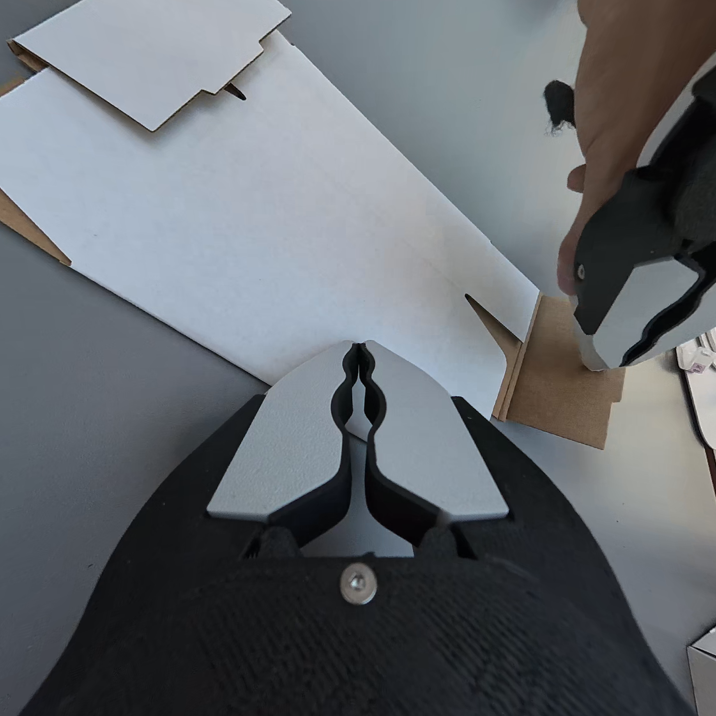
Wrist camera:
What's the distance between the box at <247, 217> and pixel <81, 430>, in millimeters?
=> They're about 103 mm apart.
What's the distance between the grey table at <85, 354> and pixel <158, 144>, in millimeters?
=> They're about 89 mm apart.
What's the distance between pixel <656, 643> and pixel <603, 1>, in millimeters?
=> They're about 362 mm apart.
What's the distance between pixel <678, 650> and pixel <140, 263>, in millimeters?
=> They're about 420 mm apart.
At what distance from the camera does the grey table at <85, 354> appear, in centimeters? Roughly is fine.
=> Close to 11 cm.
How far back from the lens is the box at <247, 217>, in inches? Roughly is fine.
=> Around 6 in.
